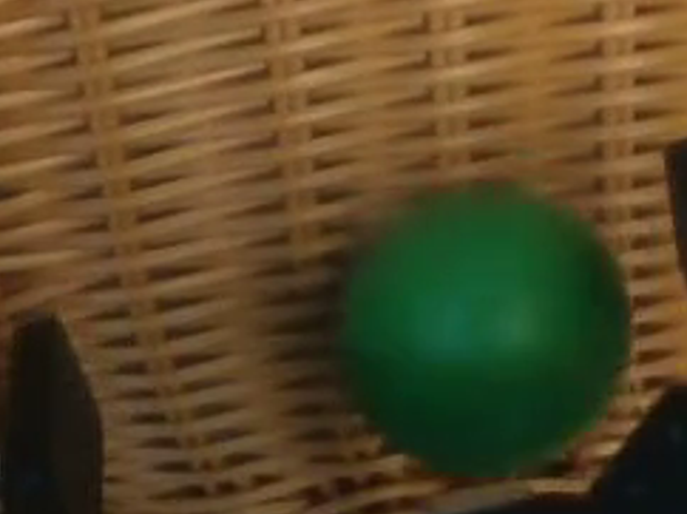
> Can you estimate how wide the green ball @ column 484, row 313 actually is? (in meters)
About 0.043 m.
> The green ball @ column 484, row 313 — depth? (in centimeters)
About 25.0 cm.
